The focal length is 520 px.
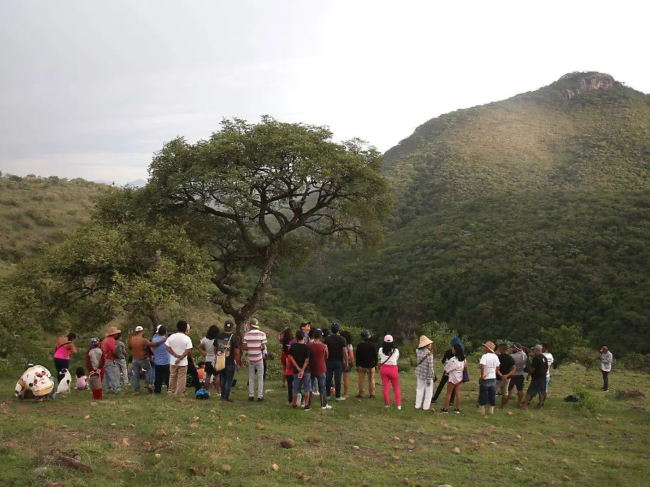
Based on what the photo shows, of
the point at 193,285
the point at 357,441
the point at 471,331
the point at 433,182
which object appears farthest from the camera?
the point at 433,182

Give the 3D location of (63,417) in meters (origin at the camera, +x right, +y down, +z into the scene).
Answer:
(-5.15, 3.42, 10.21)

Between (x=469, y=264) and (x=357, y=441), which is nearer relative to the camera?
(x=357, y=441)

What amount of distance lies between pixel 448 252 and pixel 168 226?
31.7 meters

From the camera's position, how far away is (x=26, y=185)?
5975 cm

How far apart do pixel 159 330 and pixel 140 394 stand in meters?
1.74

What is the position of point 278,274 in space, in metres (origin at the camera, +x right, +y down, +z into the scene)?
(-2.58, 1.72, 28.73)

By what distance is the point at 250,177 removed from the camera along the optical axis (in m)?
22.4

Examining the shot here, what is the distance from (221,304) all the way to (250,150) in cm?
710

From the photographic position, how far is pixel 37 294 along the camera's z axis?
783 inches

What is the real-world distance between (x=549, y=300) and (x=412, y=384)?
78.5ft

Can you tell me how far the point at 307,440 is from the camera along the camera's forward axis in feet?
32.2

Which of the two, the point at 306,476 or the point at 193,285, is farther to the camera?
the point at 193,285

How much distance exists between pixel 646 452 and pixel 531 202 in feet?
158

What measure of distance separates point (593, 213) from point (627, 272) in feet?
37.9

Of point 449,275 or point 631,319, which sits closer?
point 631,319

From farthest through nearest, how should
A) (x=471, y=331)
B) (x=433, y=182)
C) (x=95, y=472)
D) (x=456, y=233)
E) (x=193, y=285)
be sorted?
(x=433, y=182) > (x=456, y=233) > (x=471, y=331) > (x=193, y=285) > (x=95, y=472)

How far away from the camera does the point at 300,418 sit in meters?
11.5

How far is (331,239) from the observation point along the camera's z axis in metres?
27.6

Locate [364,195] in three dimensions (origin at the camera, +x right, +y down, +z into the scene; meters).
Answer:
(1.89, -2.29, 24.85)

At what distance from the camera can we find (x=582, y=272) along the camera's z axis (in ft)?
128

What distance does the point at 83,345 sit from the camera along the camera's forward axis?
2616 cm

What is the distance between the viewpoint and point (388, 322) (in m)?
44.4
